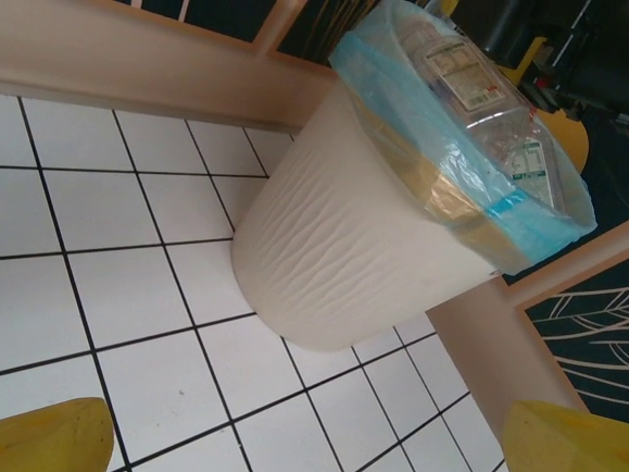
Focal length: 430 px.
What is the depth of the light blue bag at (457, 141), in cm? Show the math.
Real size ≈ 23.1 cm
Edge pixels: (353, 30), (560, 249)
Size in the image = √((560 − 353)² + (249 − 30)²) = 301 px
Depth = focal length × real size / size in the image = 430 × 23.1 / 301 = 33.0 cm
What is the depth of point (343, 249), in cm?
38.6
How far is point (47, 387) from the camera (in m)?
0.334
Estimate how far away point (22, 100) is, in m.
0.459
